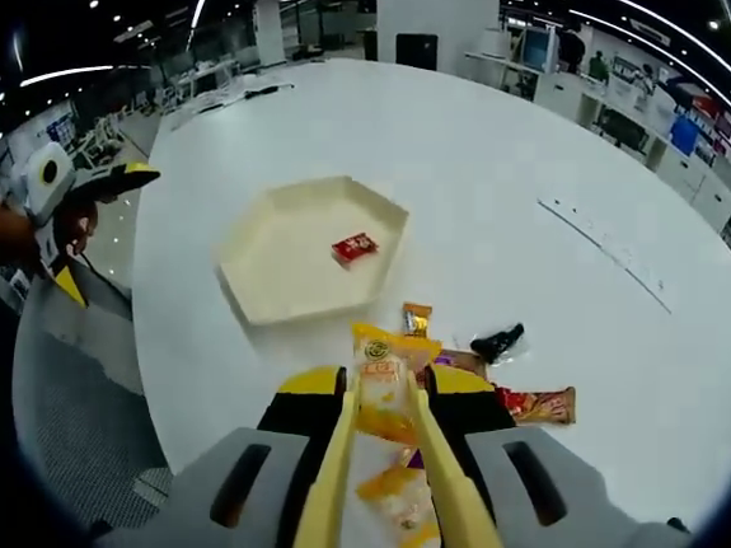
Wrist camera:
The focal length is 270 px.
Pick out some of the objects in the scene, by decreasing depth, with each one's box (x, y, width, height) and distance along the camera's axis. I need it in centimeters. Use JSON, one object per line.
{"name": "black office chair", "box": [395, 33, 44, 38], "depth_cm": 208.8}
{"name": "white cabinet", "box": [534, 74, 50, 48], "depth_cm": 150.7}
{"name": "beige hexagonal tray", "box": [219, 177, 189, 148], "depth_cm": 28.5}
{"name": "red snack packet", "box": [332, 233, 46, 35], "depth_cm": 28.1}
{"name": "red snack packet", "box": [496, 385, 80, 40], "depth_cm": 16.9}

